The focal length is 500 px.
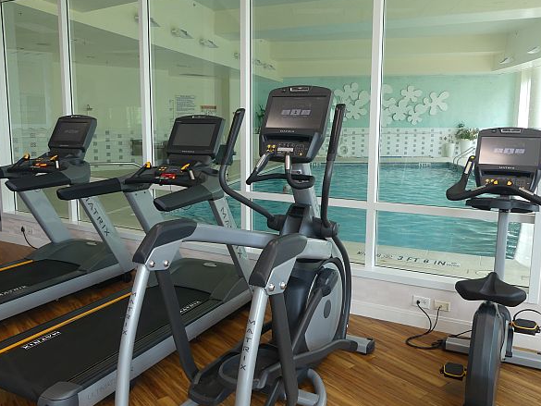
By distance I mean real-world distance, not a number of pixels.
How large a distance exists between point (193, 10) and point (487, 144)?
10.1ft

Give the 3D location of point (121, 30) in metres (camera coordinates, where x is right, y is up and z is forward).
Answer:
(-1.48, 1.72, 4.98)

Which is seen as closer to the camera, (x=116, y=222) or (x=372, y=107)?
(x=372, y=107)

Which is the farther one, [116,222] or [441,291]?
[116,222]

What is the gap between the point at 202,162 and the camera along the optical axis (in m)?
3.30

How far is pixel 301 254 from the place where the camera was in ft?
6.90

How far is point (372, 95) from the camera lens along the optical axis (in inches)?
142

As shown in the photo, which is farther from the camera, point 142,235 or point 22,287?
point 142,235

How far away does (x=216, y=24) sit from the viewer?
14.7 feet

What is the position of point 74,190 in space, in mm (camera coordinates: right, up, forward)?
(-1332, 88, 3385)

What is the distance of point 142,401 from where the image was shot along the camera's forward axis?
8.50ft

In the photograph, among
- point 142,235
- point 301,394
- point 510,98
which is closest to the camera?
point 301,394

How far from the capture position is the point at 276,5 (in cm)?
414

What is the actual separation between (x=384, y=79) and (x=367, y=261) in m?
1.34

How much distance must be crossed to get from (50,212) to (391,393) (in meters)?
3.36

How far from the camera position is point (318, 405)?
244 cm

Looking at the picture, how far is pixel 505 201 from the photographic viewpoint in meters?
2.47

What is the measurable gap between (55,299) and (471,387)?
3.02 meters

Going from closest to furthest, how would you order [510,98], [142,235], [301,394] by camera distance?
[301,394] → [510,98] → [142,235]

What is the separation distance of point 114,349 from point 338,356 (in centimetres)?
134

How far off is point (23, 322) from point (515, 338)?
11.3 ft

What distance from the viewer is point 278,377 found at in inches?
89.7

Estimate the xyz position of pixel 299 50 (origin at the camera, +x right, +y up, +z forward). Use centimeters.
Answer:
(24, 126, 415)
